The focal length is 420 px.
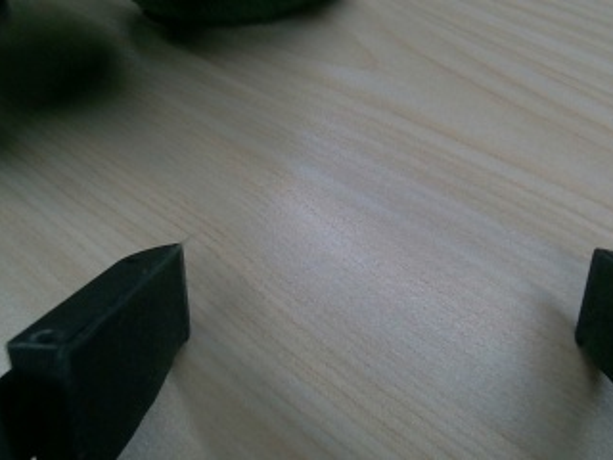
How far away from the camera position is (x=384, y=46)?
143 millimetres

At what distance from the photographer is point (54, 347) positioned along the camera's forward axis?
0.054 m

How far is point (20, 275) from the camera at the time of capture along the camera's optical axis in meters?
0.112

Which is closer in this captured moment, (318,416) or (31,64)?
(318,416)

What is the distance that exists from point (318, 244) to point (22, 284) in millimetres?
76

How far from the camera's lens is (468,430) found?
0.285 ft

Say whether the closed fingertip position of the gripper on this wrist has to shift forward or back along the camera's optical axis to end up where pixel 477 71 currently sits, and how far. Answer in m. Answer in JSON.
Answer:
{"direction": "forward", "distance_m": 0.024}

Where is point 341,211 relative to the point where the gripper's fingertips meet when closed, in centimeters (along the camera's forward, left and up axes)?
(0.3, 0.8, 1.1)

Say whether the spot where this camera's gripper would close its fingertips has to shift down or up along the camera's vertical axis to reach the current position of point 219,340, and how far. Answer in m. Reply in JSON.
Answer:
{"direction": "down", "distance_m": 0.020}

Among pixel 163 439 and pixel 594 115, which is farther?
pixel 594 115

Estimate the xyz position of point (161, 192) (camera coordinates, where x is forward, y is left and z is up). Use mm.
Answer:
(121, 40, 11)

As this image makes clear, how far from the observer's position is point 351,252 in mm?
108

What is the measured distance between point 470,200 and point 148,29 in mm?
127

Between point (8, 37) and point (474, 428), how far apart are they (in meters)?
0.193

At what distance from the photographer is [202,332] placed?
10.2cm

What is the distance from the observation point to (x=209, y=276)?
10.8cm

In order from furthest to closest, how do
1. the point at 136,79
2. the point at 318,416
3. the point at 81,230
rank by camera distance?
1. the point at 136,79
2. the point at 81,230
3. the point at 318,416

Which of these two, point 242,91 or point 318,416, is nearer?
point 318,416

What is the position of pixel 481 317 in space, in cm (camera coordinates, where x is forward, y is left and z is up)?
(9.8, -4.3, -2.1)

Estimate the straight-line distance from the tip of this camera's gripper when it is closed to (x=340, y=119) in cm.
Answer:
4.5

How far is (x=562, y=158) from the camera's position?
0.117 metres

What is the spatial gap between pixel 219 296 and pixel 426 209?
2.32 inches

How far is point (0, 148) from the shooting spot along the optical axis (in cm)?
13.2

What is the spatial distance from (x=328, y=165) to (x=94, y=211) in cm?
6.6

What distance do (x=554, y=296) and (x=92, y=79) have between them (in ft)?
0.508

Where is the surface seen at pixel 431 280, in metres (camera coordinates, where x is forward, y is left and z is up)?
(0.103, -0.032, -0.013)

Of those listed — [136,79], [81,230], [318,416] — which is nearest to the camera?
[318,416]
